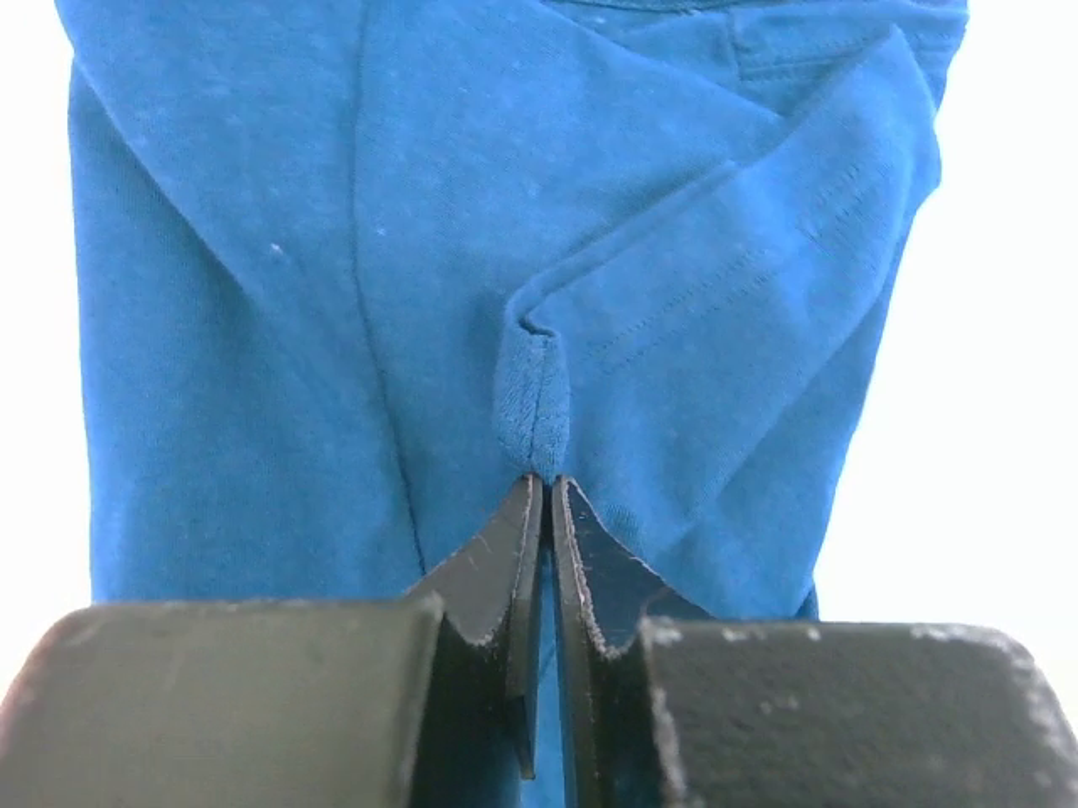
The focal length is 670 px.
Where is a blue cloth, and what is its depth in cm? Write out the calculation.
Location: (416, 253)
Endpoints: (81, 308), (886, 308)
Size in the image = 886 - 81 = 805 px
Actual size ≈ 19.7 cm
Depth = focal length × actual size / size in the image = 670 × 19.7 / 805 = 16.4 cm
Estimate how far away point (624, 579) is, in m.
0.09
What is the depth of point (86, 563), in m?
0.17
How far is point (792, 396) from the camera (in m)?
0.17
